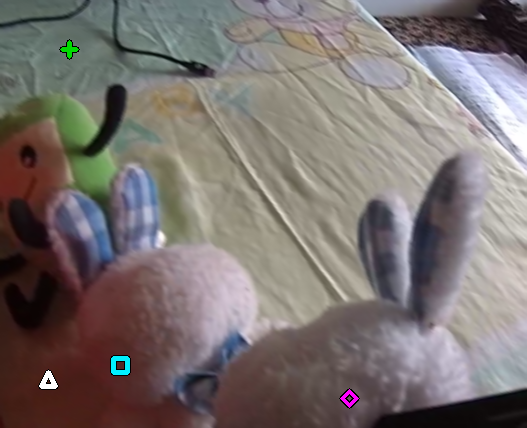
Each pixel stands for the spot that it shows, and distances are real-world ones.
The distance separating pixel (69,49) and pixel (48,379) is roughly 327mm.
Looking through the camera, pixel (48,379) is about 256mm away.
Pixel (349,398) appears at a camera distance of 111mm.
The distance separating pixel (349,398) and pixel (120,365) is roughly 121mm.
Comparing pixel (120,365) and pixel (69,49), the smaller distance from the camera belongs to pixel (120,365).
